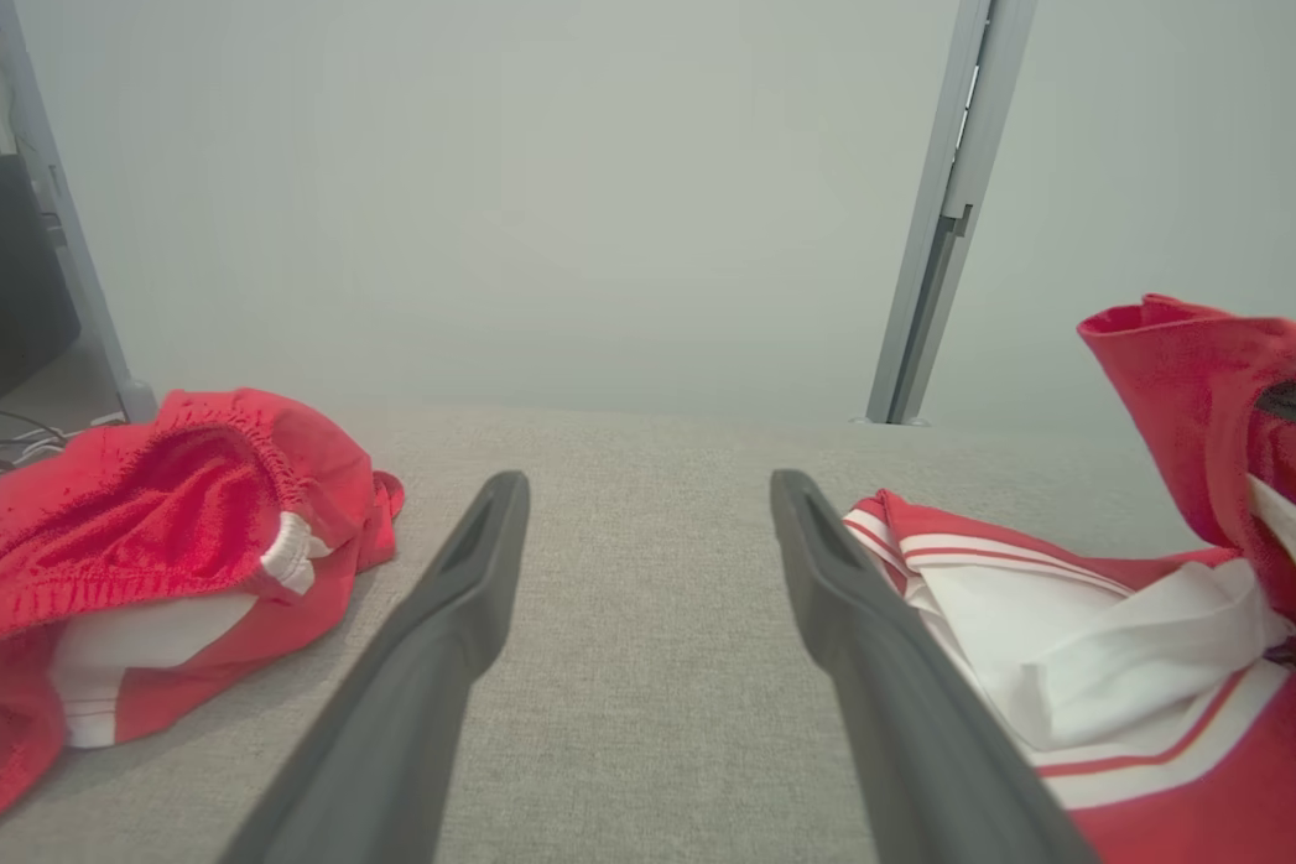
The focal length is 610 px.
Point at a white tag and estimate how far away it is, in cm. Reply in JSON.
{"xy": [1295, 527], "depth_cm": 18.7}
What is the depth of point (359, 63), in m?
0.589
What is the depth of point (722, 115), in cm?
60.9
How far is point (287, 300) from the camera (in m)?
0.704
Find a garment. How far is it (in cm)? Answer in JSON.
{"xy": [172, 546], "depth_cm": 19.8}
